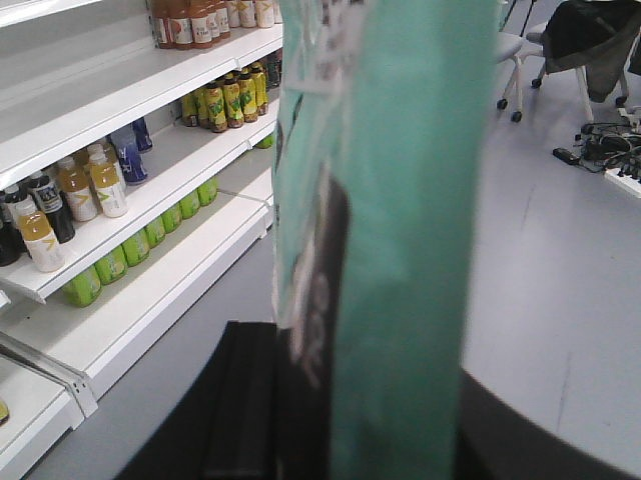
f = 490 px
Tell me how far into the scene the point at (577, 149) sits, measured from the camera. Approx. 8.2ft.
i need the depth for the point at (242, 286) Approx. 5.7ft.
In this image, which is closer: the point at (161, 407) or the point at (297, 354)? The point at (297, 354).
Estimate how far from the lens the point at (546, 456) is. Approx. 0.2ft.
Identify whichever of the point at (476, 107) and the point at (90, 199) lies farther from the camera. The point at (90, 199).
what's the real distance the point at (90, 199) to the point at (476, 107) Approx. 4.7ft.
